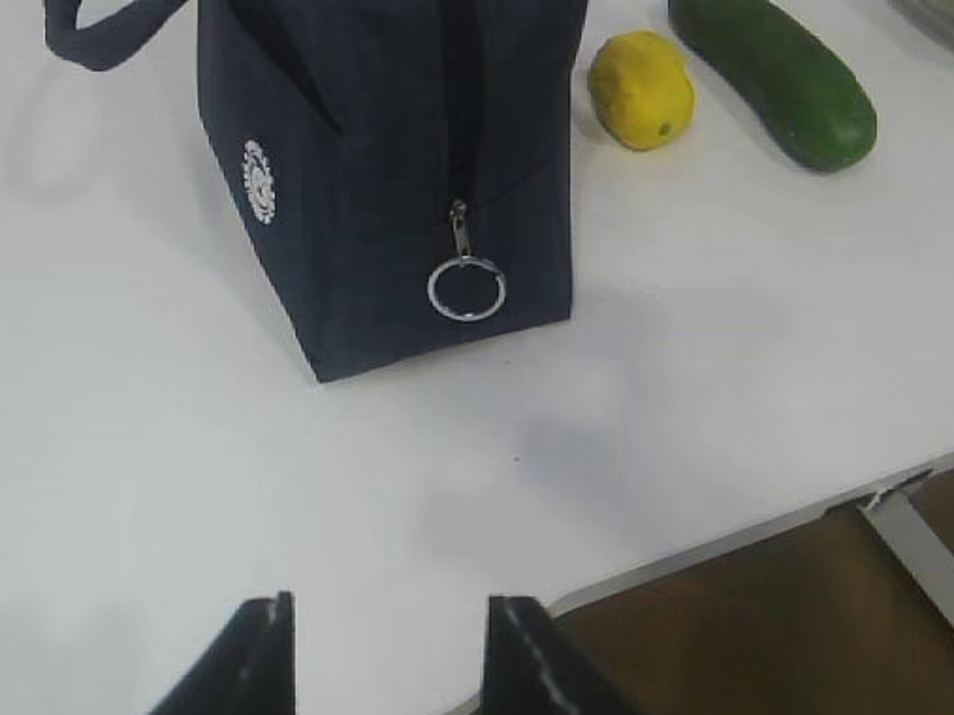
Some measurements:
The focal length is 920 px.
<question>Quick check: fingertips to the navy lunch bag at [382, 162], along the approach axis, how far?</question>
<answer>~27.9 cm</answer>
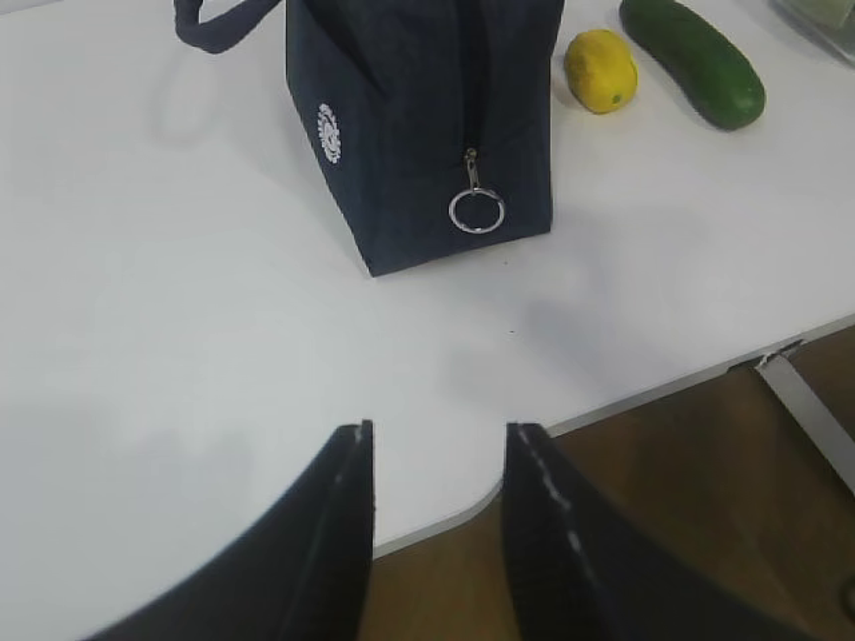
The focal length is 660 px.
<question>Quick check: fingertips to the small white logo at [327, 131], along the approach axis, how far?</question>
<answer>~34.0 cm</answer>
